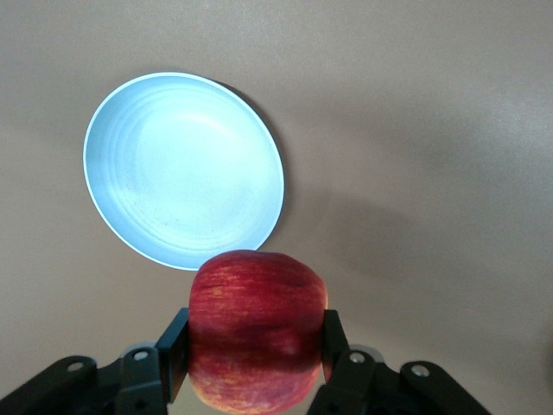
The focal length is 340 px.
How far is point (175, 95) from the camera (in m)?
0.308
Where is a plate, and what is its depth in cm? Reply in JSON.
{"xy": [182, 191], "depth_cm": 35.0}
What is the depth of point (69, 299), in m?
0.435
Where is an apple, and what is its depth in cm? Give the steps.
Position in the image: (256, 329)
Endpoints: (189, 326), (320, 339)
Apparent span = √((320 − 189)² + (339 − 326)²) = 132 px
Actual span ≈ 5.5 cm
Depth = focal length × actual span ÷ apparent span = 340 × 5.5 ÷ 132 = 14.2 cm
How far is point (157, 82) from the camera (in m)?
0.297
